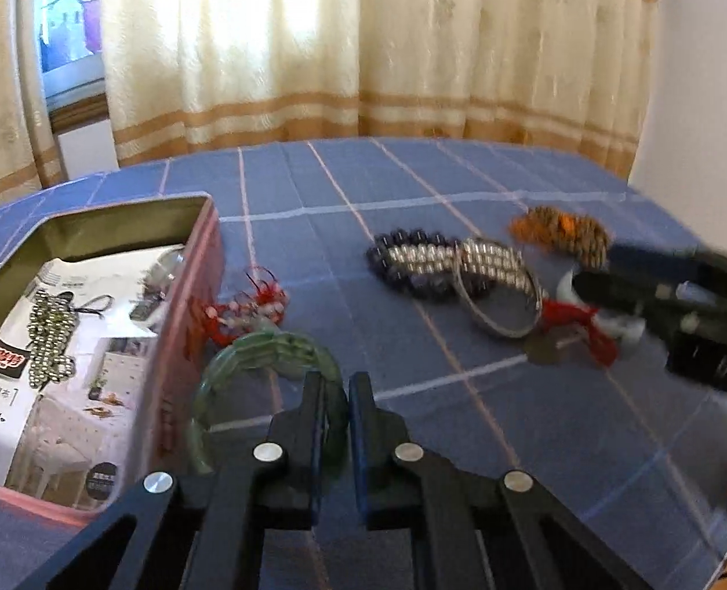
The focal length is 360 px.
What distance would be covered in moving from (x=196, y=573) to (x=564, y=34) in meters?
1.314

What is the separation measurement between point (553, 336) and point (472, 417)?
84mm

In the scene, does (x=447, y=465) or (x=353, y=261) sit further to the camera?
(x=353, y=261)

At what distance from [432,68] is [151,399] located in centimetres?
87.3

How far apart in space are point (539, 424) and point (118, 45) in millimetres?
828

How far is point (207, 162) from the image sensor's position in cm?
36.4

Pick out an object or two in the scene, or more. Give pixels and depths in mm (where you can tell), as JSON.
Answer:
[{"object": "pink tin", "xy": [208, 263], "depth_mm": 182}, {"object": "printed leaflet", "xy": [58, 384], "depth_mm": 133}, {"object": "green jade bangle", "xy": [261, 355]}, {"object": "red-tasselled ornament", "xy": [249, 309], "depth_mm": 184}]

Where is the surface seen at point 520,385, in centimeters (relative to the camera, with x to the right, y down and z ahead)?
(8.0, 4.6, 16.5)

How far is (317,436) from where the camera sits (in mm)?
86

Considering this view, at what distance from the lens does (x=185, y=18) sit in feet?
1.473

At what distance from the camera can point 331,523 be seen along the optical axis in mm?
109

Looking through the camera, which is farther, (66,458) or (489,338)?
(489,338)

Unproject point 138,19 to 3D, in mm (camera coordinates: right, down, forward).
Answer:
(-430, -552, 437)

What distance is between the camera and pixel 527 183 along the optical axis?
39.3cm

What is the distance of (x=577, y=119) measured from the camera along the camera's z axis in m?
0.955

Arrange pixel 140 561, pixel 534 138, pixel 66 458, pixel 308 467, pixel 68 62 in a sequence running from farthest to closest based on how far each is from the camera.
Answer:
pixel 534 138
pixel 68 62
pixel 66 458
pixel 308 467
pixel 140 561

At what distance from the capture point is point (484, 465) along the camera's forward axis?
0.429ft

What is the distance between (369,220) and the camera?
0.284 m
